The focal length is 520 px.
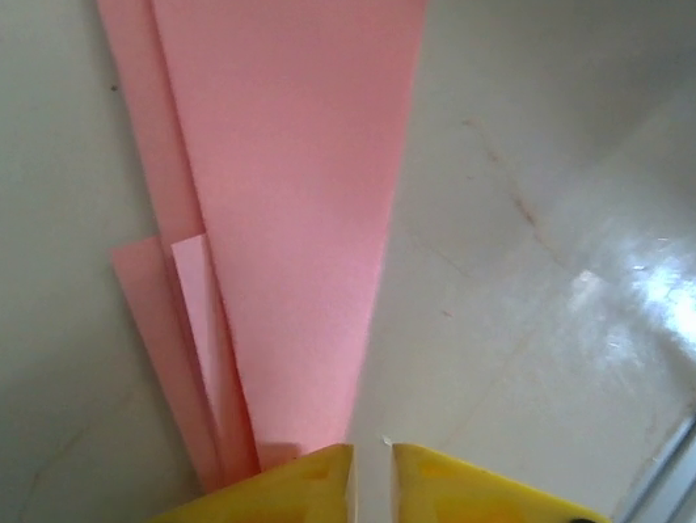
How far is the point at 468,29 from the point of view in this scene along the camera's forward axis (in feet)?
0.33

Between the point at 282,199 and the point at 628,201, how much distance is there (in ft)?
0.34

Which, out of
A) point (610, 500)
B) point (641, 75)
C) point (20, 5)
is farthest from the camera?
point (610, 500)

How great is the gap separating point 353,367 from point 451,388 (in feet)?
0.10

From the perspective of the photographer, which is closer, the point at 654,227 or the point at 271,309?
the point at 271,309

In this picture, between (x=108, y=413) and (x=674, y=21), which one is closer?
(x=108, y=413)

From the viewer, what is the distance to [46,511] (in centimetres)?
7.5

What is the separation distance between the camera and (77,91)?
6.9 cm

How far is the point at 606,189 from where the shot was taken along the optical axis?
0.438 ft

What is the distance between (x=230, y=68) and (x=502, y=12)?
0.06 metres

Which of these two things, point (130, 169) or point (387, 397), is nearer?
point (130, 169)

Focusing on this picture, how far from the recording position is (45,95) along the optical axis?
2.63 inches

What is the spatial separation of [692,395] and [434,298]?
142 mm

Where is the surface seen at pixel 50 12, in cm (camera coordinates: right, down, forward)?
(-3.7, -3.1, 6.6)

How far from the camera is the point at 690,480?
199mm

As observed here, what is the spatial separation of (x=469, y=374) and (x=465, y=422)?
1.2 cm

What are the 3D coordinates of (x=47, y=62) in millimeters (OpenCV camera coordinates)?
(-38, -25, 66)

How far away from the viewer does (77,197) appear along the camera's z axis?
7.1 cm

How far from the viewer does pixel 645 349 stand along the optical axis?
0.526 ft

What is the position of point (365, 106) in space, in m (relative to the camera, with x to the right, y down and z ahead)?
(0.003, -0.027, 0.091)

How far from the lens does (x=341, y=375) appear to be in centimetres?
9.7

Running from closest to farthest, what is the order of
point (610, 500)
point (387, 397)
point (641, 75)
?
point (387, 397) → point (641, 75) → point (610, 500)
